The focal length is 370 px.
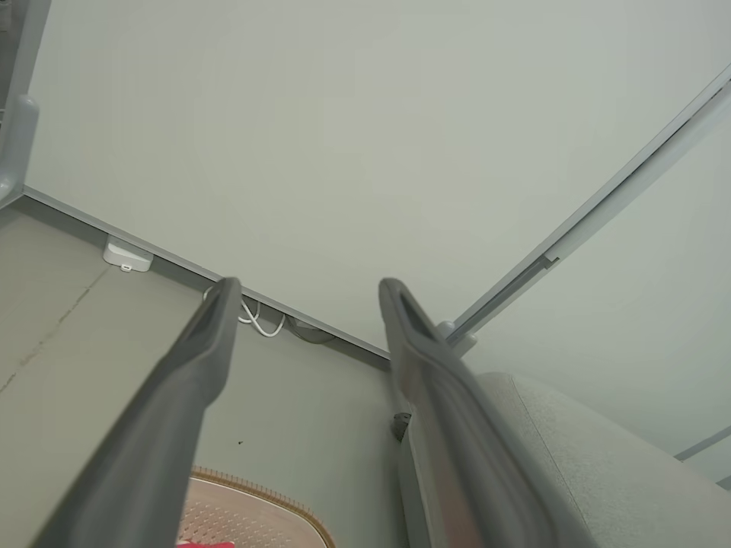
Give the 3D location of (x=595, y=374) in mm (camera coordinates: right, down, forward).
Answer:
(636, 279, 1103)

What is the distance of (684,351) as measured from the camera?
107.3 cm

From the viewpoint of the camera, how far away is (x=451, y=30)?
572 millimetres

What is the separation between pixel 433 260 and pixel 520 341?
1.192 ft

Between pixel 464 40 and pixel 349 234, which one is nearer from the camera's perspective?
pixel 464 40

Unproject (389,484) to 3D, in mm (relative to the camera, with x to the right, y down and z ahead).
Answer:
(47, 425, 769)

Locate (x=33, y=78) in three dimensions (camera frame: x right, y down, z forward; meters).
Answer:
(-0.535, -0.316, 0.518)

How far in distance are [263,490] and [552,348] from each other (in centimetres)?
84.7

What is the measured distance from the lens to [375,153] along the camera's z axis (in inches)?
26.29

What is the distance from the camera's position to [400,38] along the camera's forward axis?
56.8 cm

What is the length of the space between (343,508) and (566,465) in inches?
14.57

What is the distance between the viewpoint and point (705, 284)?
934 millimetres

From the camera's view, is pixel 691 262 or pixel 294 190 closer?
pixel 294 190

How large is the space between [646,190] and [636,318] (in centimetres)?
36.1

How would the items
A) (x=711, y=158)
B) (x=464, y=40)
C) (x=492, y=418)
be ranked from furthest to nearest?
(x=711, y=158) > (x=464, y=40) > (x=492, y=418)

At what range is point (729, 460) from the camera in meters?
1.317

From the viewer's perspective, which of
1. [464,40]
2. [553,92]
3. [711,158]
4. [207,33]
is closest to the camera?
[207,33]

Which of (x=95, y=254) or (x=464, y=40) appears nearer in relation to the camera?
(x=464, y=40)

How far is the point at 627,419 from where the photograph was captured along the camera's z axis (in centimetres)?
124.5

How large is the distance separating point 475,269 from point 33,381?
2.703 feet

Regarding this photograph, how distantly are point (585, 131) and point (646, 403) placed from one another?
942 millimetres

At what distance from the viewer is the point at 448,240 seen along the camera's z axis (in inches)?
31.31

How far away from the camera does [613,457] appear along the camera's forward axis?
1.956 ft
